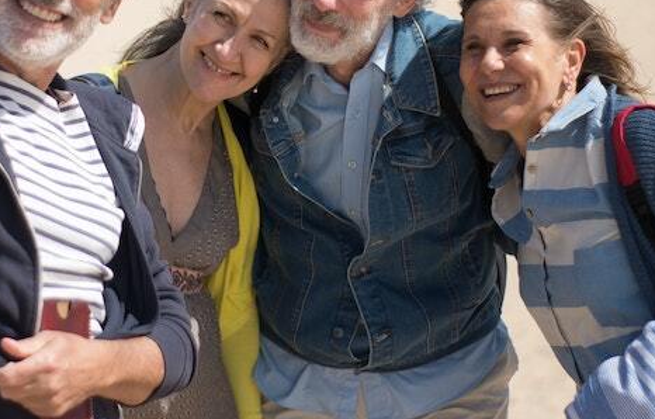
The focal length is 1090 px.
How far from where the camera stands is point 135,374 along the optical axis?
224 centimetres

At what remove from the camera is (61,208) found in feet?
7.09

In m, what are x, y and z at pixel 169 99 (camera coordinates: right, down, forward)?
(-0.47, -0.33, 3.24)

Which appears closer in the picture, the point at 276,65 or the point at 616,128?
the point at 616,128

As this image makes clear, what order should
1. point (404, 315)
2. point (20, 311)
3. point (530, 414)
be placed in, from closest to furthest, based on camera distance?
1. point (20, 311)
2. point (404, 315)
3. point (530, 414)

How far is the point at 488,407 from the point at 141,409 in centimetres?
106

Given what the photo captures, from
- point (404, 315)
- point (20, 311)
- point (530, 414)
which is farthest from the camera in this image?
point (530, 414)

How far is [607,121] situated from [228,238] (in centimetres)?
111

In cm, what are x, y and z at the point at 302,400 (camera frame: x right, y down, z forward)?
(-8, 56, 329)

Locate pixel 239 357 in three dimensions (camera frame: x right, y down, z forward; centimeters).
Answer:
(-27, 44, 332)

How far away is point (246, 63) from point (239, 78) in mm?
45

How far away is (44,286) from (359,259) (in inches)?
48.6

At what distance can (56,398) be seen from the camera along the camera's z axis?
2.04 metres

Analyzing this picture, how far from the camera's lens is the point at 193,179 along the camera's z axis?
10.6 feet

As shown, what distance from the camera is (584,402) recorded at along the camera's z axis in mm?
2681

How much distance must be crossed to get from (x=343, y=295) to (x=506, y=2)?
96 cm

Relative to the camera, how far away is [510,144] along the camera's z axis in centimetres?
320

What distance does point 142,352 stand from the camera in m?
2.26

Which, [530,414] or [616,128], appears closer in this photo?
[616,128]

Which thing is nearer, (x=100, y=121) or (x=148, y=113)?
(x=100, y=121)

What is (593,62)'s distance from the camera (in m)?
3.05

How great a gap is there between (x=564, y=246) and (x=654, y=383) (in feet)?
1.33

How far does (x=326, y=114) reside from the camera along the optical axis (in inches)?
127
